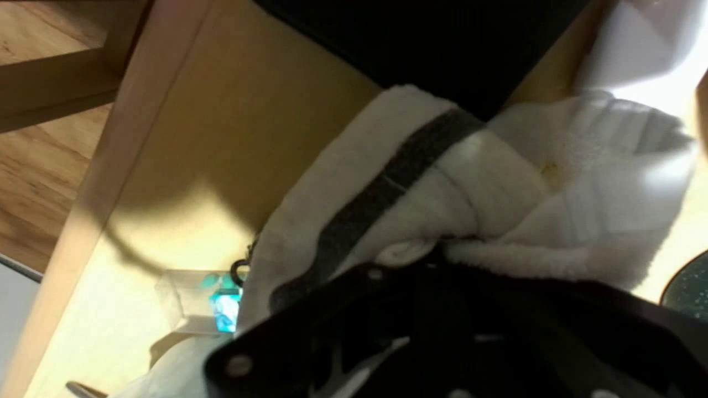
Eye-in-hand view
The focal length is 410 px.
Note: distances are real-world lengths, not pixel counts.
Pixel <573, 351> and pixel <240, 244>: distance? ~20.4 cm
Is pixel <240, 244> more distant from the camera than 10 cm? yep
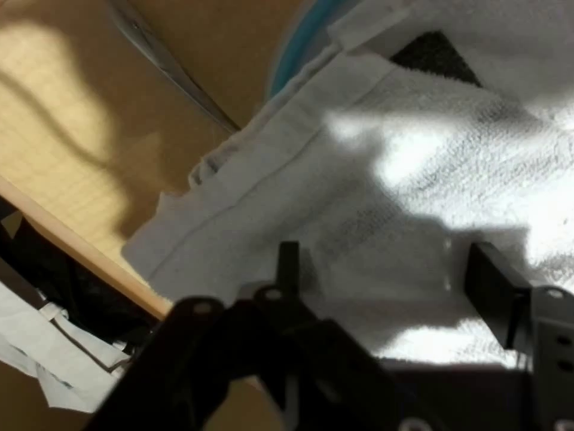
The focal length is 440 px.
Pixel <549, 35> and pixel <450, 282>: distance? ~9.8 cm
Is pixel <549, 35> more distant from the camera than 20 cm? nope
